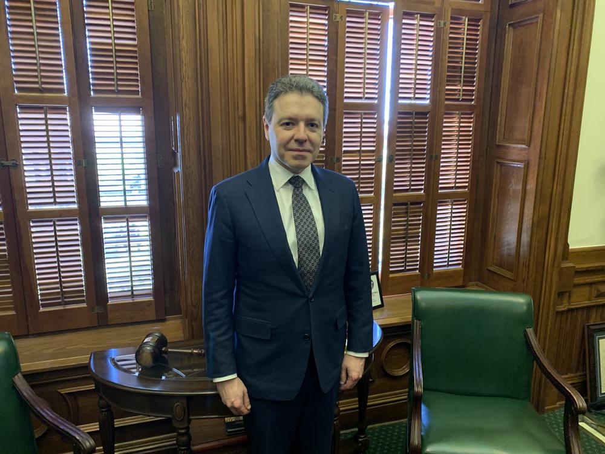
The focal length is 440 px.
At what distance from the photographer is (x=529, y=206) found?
2182 mm

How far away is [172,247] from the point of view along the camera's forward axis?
6.66ft

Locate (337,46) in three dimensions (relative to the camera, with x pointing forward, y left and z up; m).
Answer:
(2.03, -0.16, 0.82)

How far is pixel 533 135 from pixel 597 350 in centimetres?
125

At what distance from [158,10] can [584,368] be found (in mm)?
2831

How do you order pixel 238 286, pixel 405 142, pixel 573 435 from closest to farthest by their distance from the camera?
pixel 238 286, pixel 573 435, pixel 405 142

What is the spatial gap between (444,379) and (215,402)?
0.95 metres

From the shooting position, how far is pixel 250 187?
1187 millimetres

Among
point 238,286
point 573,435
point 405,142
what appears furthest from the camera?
point 405,142

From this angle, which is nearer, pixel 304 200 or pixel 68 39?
pixel 304 200

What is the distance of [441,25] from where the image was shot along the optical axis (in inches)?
85.8

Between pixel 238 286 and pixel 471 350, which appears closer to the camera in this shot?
pixel 238 286

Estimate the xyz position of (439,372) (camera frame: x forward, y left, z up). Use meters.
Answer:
(1.83, -0.56, -0.60)

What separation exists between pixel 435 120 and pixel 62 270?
1882 millimetres

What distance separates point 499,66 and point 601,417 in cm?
193

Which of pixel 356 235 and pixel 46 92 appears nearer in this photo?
pixel 356 235

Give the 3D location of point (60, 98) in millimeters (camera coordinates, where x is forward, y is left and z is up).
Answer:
(1744, 948, 504)

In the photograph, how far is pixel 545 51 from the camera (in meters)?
2.03

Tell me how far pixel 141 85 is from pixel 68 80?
10.5 inches

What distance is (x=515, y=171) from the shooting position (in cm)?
225

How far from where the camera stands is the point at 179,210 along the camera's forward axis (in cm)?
186

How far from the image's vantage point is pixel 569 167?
83.6 inches

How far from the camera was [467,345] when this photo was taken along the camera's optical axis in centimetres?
182
